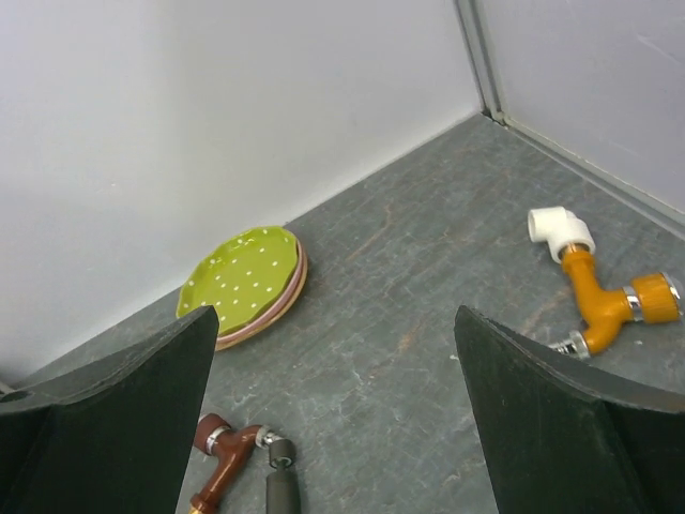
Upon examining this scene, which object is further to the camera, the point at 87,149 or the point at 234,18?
the point at 87,149

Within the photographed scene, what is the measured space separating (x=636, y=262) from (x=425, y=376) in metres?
0.219

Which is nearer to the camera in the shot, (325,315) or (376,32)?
(325,315)

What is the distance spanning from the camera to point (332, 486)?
0.368 metres

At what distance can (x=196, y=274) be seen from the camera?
0.631m

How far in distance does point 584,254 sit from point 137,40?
583 millimetres

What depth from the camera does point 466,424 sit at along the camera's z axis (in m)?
0.352

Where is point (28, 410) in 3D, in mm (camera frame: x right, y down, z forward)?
(-48, 23, 63)

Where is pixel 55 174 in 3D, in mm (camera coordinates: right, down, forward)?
(-419, -123, 607)

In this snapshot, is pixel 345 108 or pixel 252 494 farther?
pixel 345 108

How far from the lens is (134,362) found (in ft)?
0.311

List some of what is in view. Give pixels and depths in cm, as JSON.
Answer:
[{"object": "orange tap", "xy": [598, 305], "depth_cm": 34.1}]

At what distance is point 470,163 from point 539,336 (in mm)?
300

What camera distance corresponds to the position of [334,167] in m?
0.707

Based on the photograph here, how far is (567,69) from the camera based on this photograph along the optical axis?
462 millimetres

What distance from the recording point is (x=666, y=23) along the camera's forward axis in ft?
1.075

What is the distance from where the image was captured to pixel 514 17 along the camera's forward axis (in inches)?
20.12

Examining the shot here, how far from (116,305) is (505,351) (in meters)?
0.796
